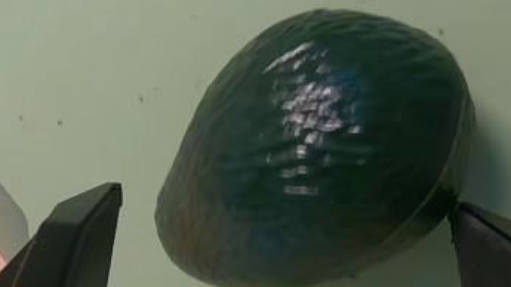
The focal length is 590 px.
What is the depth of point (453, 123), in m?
0.120
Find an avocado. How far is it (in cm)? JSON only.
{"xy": [317, 142], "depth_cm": 12.0}
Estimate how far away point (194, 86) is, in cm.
19.6
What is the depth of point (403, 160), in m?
0.117
